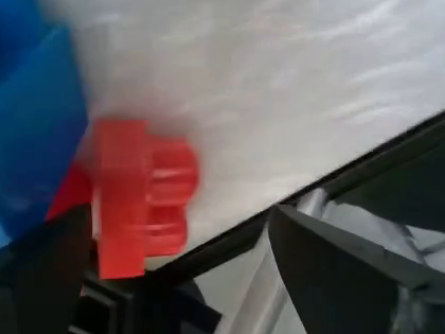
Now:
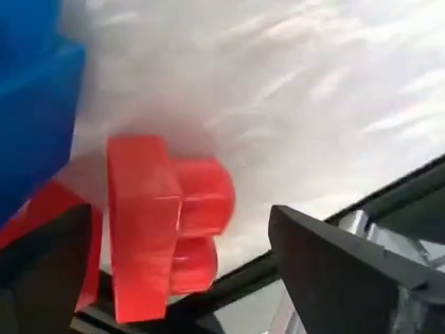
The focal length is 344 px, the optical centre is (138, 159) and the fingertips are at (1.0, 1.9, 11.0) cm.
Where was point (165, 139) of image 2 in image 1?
[146, 121]
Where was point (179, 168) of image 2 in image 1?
[155, 147]
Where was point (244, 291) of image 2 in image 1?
[217, 260]
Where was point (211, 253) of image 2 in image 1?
[181, 221]
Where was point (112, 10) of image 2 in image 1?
[98, 10]
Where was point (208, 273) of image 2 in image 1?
[179, 238]
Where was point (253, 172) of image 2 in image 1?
[220, 152]
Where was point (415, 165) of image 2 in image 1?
[365, 149]
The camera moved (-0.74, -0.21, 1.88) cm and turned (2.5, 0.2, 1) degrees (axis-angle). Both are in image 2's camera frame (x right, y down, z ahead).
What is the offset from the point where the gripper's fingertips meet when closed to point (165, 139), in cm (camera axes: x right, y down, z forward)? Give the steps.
Same point in image 1: (146, 121)
Lens distortion: small
Without the rotation = (146, 121) rotated by (-2.5, -0.2, -1) degrees = (144, 136)
Parallax in x = 144 − 165 = -21 px
Pixels from centre = 144 − 138 = 6 px
Depth = (focal length × move right − pixels from centre × move ahead) / parallax = (344 × (-0.74) − 6 × 1.88) / (-21) = (-254.56 − 11.28) / (-21) = -265.84 / (-21) = 12.7 cm
Right of the camera = (x − centre x) × depth / focal length = (165 − 138) × 12.7 / 344 = 1.0 cm
Down from the camera = (y − centre y) × depth / focal length = (139 − 159) × 12.7 / 344 = -0.7 cm
Offset = (right, down, depth) − fingertips = (1.0, -0.7, 12.7) − (1.0, 1.9, 11.0) = (0.0, -2.6, 1.7) cm
Between the fingers? no
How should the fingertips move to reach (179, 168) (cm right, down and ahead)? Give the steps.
Same point in image 1: (155, 147)
Lens distortion: small
Without the rotation = (155, 147) rotated by (-2.5, -0.2, -1) degrees = (154, 162)
Parallax in x = 154 − 179 = -25 px
Pixels from centre = 154 − 138 = 16 px
Depth = (focal length × move right − pixels from centre × move ahead) / parallax = (344 × (-0.74) − 16 × 1.88) / (-25) = (-254.56 − 30.08) / (-25) = -284.64 / (-25) = 11.4 cm
Right of the camera = (x − centre x) × depth / focal length = (179 − 138) × 11.4 / 344 = 1.4 cm
Down from the camera = (y − centre y) × depth / focal length = (168 − 159) × 11.4 / 344 = 0.3 cm
Offset = (right, down, depth) − fingertips = (1.4, 0.3, 11.4) − (1.0, 1.9, 11.0) = (0.4, -1.6, 0.4) cm
Between the fingers? maybe
